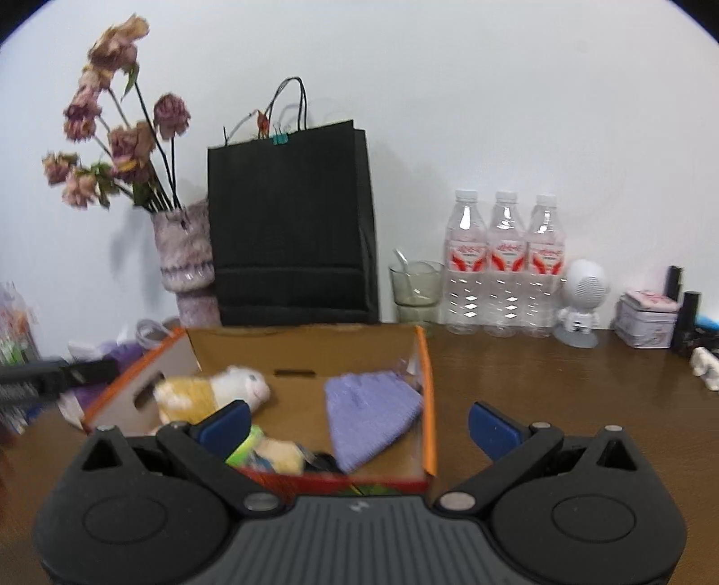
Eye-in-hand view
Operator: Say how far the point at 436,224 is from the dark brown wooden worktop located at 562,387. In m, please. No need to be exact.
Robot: 0.31 meters
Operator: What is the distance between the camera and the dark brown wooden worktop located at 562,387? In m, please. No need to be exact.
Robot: 0.37 meters
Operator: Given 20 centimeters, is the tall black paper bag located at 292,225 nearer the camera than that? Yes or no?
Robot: no
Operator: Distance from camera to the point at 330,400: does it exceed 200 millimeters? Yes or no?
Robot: yes
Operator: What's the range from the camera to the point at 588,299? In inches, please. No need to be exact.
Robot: 17 inches
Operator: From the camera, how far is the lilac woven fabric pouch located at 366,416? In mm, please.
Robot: 332 millimeters
